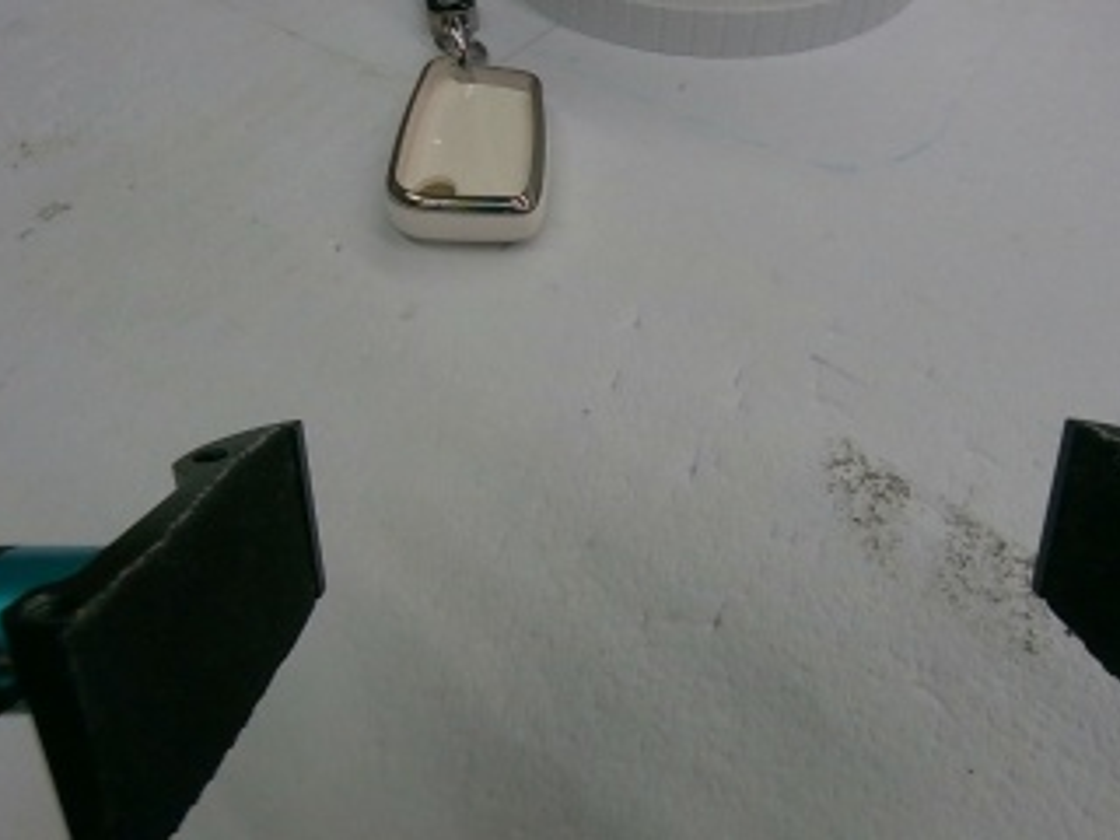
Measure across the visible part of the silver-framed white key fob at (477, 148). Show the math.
Actual size: about 3.8 cm
Endpoints: (397, 148), (544, 148)
Size in pixels = 544 - 397 = 147 px
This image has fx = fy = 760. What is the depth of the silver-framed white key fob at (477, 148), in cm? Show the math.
Depth = focal length * actual size / size in pixels = 760 * 3.8 / 147 = 19.6 cm
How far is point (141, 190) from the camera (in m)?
0.209
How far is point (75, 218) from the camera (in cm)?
20.3
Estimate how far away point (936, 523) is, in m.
0.155
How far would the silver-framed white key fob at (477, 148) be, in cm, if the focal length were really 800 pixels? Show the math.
Depth = focal length * actual size / size in pixels = 800 * 3.8 / 147 = 20.7 cm
